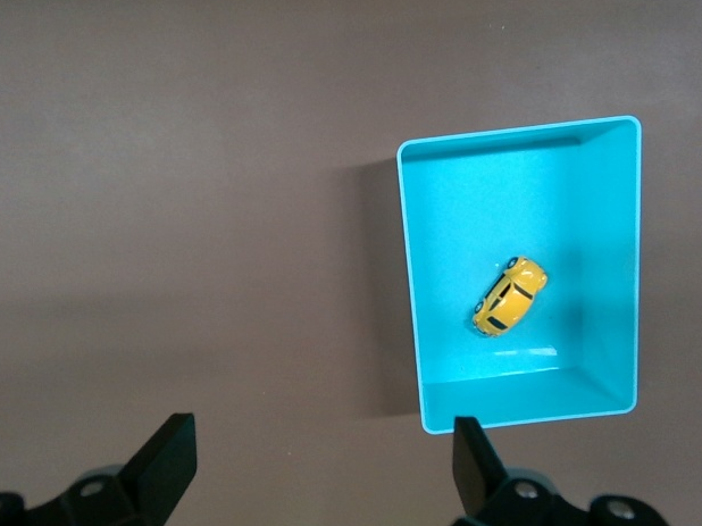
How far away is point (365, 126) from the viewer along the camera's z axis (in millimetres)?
534

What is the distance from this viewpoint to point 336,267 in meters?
0.565

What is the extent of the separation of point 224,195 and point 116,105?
0.544 feet

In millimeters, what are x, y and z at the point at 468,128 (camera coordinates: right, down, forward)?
(144, -164, 535)

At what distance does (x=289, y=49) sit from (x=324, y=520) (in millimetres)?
636

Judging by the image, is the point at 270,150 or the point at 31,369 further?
the point at 31,369

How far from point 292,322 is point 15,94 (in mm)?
432

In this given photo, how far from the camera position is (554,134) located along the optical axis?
0.499m

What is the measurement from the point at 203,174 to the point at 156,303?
0.593ft

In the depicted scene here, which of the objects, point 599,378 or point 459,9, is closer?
point 459,9

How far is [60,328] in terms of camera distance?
0.582 m

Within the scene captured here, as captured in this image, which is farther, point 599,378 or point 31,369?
point 31,369

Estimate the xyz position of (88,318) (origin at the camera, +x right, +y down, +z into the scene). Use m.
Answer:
(-0.346, 0.073, 0.579)

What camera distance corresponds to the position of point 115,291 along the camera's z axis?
1.879ft

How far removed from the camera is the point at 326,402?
598 millimetres

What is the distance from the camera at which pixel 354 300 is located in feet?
1.878

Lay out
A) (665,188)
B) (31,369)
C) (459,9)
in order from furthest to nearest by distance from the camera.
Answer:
(31,369), (665,188), (459,9)

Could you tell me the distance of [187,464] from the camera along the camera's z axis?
5.65 inches

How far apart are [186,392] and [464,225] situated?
1.412 ft

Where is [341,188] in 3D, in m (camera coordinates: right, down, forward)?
(-0.012, -0.093, 0.547)

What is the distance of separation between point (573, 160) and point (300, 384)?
1.489ft

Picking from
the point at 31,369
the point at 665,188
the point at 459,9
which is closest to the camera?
the point at 459,9

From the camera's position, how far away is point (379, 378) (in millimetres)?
592
